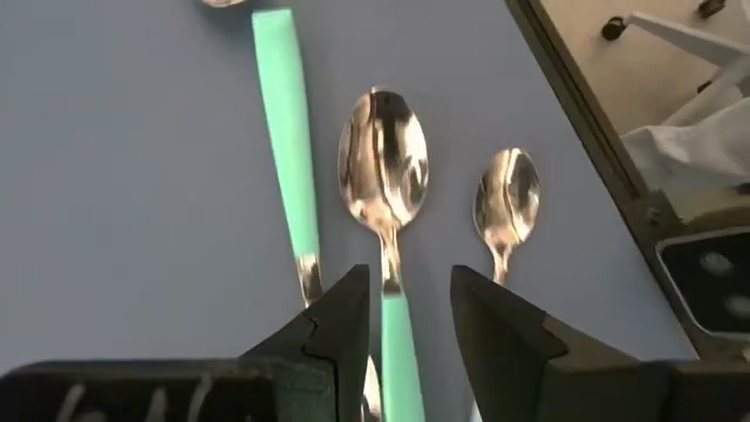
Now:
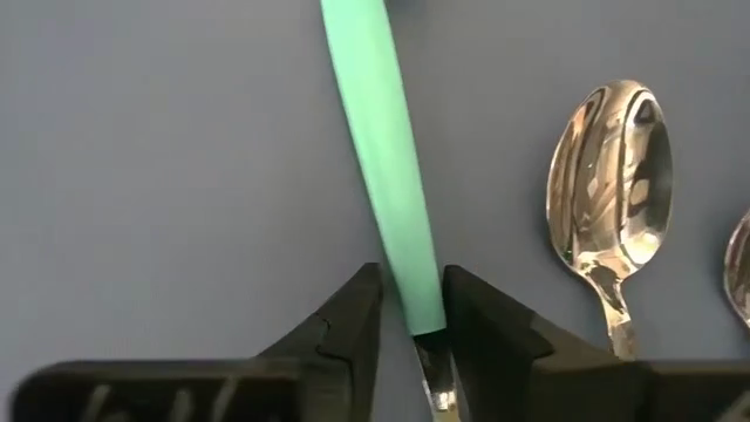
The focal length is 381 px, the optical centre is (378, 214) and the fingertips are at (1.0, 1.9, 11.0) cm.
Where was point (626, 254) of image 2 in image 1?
[389, 207]
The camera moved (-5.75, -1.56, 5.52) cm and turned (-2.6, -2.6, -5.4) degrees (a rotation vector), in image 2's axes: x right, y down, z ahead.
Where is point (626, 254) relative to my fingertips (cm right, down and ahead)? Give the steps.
Match in image 1: (389, 207)
Lens distortion: small
Without the rotation = (389, 207) rotated by (2.6, 2.6, 5.4) degrees = (408, 192)
Disparity in x = 408 - 626 = -218 px
Pixels from centre = 408 - 378 = 30 px
Depth = (focal length * move right - pixels from centre * move ahead) / disparity = (381 * (-5.75) - 30 * 5.52) / (-218) = (-2190.75 - 165.6) / (-218) = -2356.35 / (-218) = 10.8 cm
Right of the camera = (x - centre x) * depth / focal length = (626 - 378) * 10.8 / 381 = 7.0 cm
Down from the camera = (y - centre y) * depth / focal length = (254 - 214) * 10.8 / 381 = 1.1 cm
From the fingertips = (right, down, depth) - fingertips = (7.0, 1.1, 10.8) - (1.0, 1.9, 11.0) = (6.0, -0.8, -0.2) cm
Between the fingers? no
